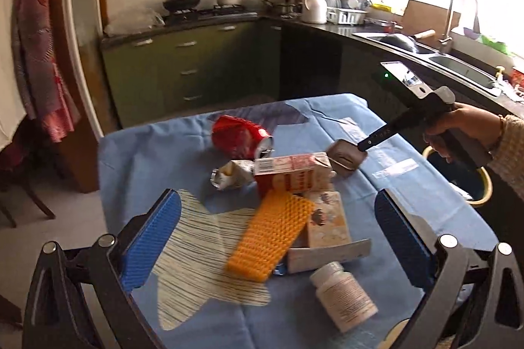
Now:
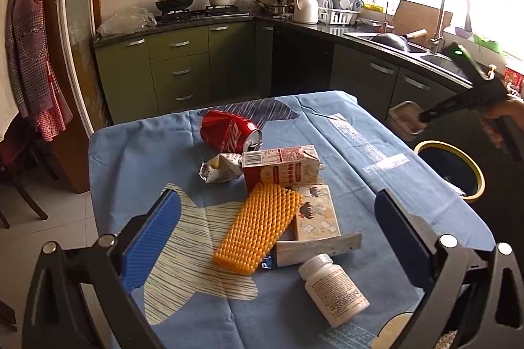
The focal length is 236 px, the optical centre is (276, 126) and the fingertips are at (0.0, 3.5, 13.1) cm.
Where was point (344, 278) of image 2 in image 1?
[355, 286]
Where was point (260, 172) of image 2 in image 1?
[272, 179]
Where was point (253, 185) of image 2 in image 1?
[265, 192]
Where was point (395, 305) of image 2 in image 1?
[402, 311]
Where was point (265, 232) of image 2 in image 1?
[277, 239]
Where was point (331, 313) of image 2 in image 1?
[341, 318]
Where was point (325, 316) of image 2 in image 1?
[335, 321]
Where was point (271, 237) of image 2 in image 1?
[284, 245]
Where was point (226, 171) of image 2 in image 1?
[238, 178]
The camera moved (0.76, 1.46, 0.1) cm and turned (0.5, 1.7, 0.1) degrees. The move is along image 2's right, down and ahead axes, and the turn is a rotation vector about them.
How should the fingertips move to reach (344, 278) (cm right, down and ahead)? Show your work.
Match in image 1: (355, 286)
Lens distortion: too large to triangulate
Estimated depth ≈ 20.2 cm
Right of the camera ≈ 7.1 cm
Down from the camera ≈ 16.0 cm
Offset = (right, down, depth) − fingertips = (7.1, 16.0, 20.2) − (0.0, 3.5, 13.1) = (7.1, 12.5, 7.1) cm
Between the fingers? no
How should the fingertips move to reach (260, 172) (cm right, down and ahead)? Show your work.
Match in image 1: (272, 179)
Lens distortion: small
Corrected for the turn = (272, 179) rotated by (-0.5, -1.7, -0.1) degrees = (265, 181)
Shift in y = 181 − 172 = 9 px, too small to triangulate
Estimated depth ≈ 34.1 cm
Right of the camera = (x − centre x) × depth ÷ focal length = (260 − 276) × 34.1 ÷ 236 = -2.3 cm
Down from the camera = (y − centre y) × depth ÷ focal length = (172 − 126) × 34.1 ÷ 236 = 6.6 cm
Offset = (right, down, depth) − fingertips = (-2.3, 6.6, 34.1) − (0.0, 3.5, 13.1) = (-2.3, 3.1, 21.0) cm
Between the fingers? no
